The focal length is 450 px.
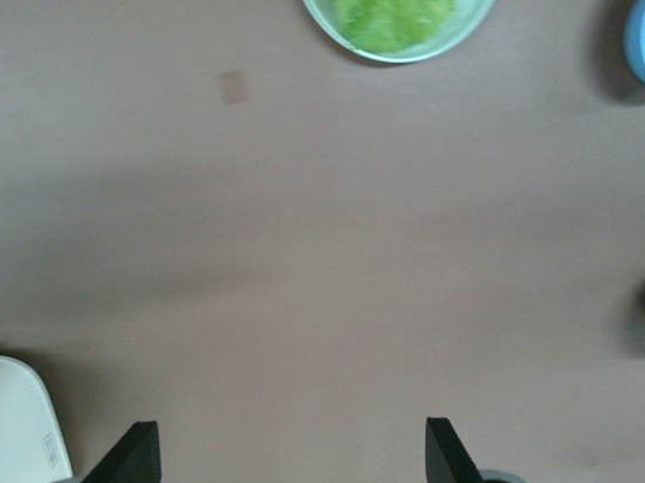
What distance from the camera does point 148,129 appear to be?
45.9 centimetres

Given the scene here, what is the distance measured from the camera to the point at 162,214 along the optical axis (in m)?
0.483

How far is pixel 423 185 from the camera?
1.657ft

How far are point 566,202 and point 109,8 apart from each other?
52.6cm

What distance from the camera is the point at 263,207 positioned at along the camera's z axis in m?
0.493

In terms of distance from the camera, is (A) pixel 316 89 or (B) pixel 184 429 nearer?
(A) pixel 316 89

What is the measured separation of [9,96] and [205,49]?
0.194m

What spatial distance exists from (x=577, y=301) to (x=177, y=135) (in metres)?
0.520

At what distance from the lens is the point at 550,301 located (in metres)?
0.565

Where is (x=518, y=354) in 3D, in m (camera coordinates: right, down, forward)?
(0.258, 0.149, 0.583)

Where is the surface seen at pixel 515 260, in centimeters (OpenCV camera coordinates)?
(23.4, 2.3, 54.3)

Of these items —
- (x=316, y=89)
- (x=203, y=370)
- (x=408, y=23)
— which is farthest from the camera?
(x=203, y=370)

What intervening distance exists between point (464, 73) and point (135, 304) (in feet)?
1.441

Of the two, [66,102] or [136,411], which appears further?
[136,411]

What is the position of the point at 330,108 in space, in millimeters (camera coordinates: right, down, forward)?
(8, -138, 472)

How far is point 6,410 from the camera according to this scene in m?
0.449

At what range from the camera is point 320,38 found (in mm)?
452

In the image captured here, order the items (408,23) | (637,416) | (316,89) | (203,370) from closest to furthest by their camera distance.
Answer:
(408,23) < (316,89) < (203,370) < (637,416)

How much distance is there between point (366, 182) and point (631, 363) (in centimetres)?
45.6

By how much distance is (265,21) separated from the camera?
17.44 inches

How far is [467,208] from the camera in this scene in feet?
1.702

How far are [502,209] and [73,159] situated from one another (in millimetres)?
469

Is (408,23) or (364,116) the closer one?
(408,23)
